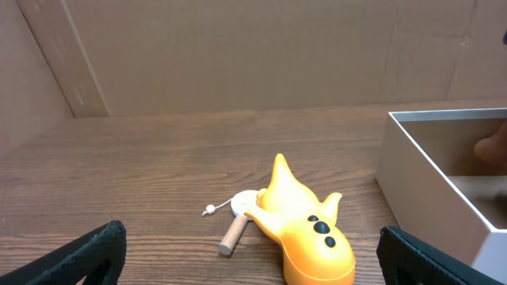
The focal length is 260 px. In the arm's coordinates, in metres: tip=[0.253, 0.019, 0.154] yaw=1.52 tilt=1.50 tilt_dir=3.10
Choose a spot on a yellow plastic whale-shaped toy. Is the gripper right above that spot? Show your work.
Yellow plastic whale-shaped toy: at (296, 218)
Where the gripper would land: below the picture
Offset right in the picture: about 0.033 m
Offset up in the picture: about 0.108 m
Picture right, in the arm's axes = (cos(yaw), sin(yaw)) = (cos(1.52), sin(1.52)) = (0.051, 0.999)
Picture up, in the arm's axes = (-sin(yaw), cos(yaw)) = (-0.999, 0.051)
Move = offset right * picture right + offset up * picture up = 0.033 * (0.051, 0.999) + 0.108 * (-0.999, 0.051) = (-0.106, 0.038) m
New position = tip + move = (0.253, 0.019) + (-0.106, 0.038) = (0.147, 0.057) m
Length of the move = sqrt((-0.106)^2 + 0.038^2) = 0.113 m
Lined up (within 0.02 m)? 0.113 >= 0.02, so no
